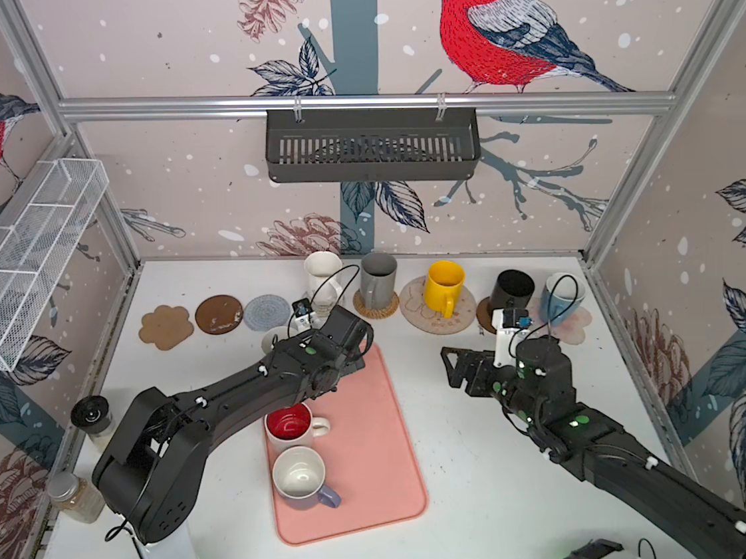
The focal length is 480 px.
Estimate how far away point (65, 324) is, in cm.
100.2
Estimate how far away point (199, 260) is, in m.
1.259
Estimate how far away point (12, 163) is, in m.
0.848
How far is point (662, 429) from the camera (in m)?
0.971
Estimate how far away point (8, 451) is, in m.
0.831
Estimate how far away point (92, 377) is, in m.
1.077
